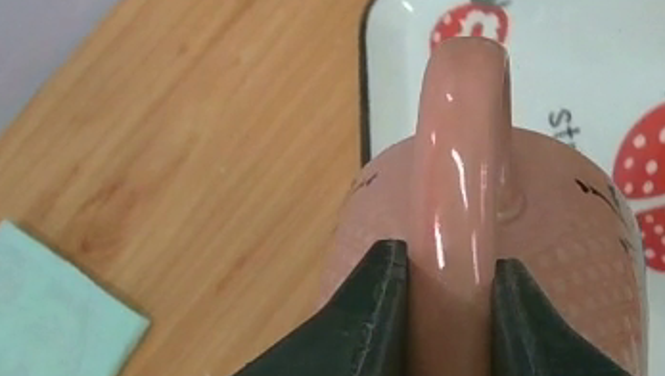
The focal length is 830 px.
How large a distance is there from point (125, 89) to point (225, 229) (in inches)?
6.27

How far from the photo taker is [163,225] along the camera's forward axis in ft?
1.669

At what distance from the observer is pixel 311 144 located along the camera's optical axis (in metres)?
0.479

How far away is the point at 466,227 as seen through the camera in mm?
132

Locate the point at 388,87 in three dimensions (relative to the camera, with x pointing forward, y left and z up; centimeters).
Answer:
(45.6, -3.2, 5.6)

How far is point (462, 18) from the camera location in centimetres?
46.0

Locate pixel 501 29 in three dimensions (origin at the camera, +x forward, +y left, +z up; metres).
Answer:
(0.444, -0.093, 0.087)

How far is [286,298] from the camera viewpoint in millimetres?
440

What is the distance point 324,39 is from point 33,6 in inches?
8.96

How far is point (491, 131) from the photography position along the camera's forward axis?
13.9 cm

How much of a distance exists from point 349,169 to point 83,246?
0.604 ft

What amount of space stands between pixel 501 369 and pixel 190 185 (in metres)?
0.422

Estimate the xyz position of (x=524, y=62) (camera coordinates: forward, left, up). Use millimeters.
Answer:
(426, -101, 66)

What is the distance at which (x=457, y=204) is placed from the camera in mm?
133

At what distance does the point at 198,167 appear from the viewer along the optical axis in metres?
0.516

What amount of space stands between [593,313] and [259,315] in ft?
0.986

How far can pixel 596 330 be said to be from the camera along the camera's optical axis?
6.17 inches
